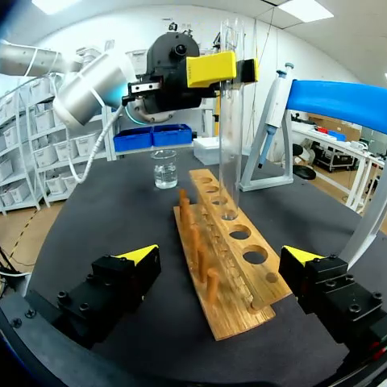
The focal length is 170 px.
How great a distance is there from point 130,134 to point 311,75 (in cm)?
342.2

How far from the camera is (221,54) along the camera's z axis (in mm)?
88

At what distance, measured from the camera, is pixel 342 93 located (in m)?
0.144

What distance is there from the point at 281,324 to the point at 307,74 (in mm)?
3717

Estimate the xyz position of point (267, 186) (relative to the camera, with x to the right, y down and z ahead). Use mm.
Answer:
(189, -17, 403)

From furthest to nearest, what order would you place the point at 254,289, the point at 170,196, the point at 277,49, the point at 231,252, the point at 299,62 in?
the point at 299,62 > the point at 277,49 > the point at 170,196 > the point at 231,252 > the point at 254,289

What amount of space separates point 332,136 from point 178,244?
2087 millimetres

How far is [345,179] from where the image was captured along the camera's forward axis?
83.27 inches

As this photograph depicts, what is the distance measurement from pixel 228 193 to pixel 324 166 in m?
3.419

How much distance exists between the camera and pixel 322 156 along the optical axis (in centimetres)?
239.0

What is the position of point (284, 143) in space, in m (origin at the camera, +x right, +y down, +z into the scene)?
(0.228, -0.129, 0.372)

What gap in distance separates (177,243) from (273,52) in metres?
3.146

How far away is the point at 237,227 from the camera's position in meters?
0.164

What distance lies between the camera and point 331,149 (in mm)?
2294

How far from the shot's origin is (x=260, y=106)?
228.4 cm

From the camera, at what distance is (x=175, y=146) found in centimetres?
176.0

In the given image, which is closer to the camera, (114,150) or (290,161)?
(290,161)

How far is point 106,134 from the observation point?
157.4 centimetres

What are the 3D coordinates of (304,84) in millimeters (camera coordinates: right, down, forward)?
(195, -201, 213)

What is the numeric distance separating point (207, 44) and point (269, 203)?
2.476 m

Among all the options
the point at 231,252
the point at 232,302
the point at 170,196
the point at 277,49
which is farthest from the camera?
the point at 277,49

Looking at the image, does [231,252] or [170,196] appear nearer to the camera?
[231,252]

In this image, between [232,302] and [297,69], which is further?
[297,69]
